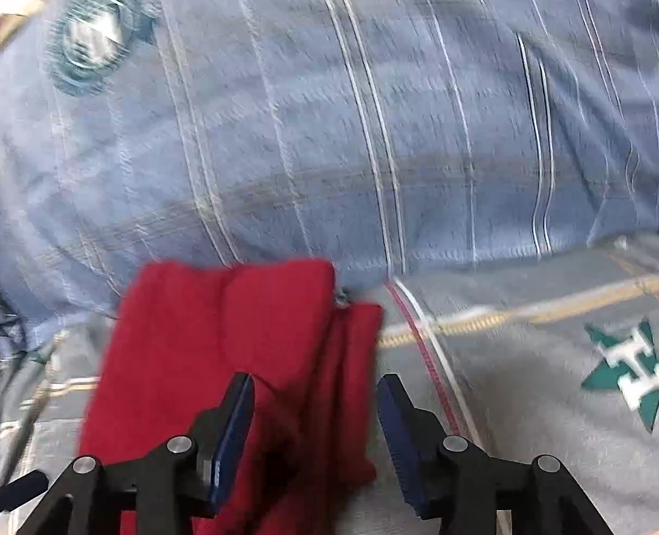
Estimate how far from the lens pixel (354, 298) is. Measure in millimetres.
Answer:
303
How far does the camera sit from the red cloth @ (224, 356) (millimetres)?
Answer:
209
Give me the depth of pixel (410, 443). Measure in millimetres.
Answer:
77
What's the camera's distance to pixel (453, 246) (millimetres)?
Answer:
303
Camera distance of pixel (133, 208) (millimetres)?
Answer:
291
